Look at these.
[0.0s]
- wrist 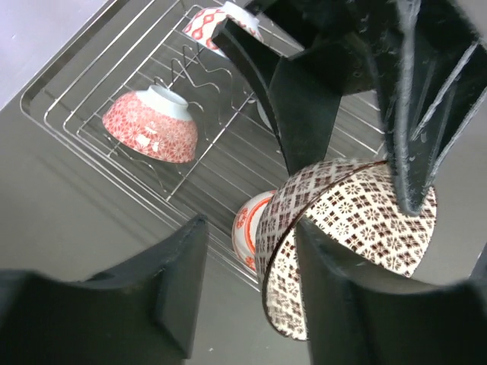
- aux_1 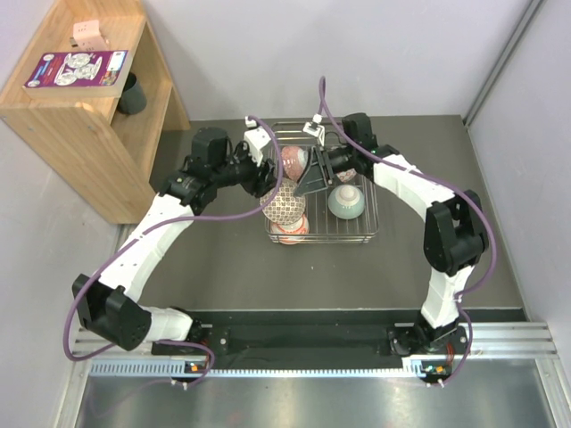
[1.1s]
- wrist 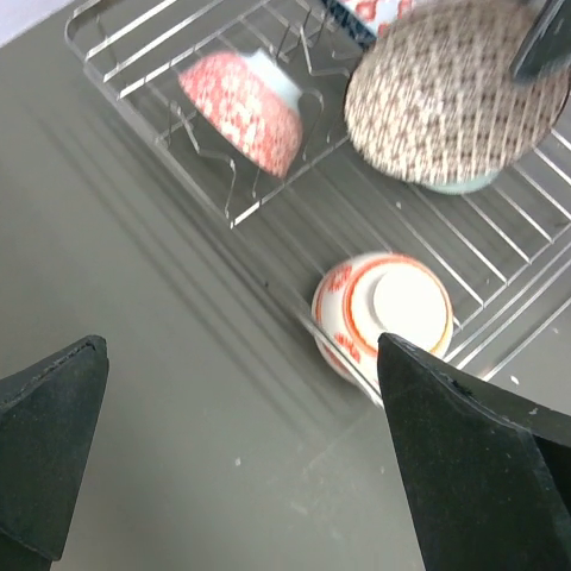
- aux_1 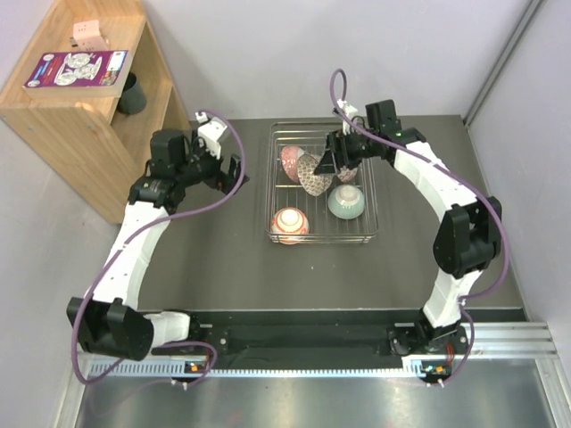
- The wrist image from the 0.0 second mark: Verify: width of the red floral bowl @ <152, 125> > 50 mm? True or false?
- True
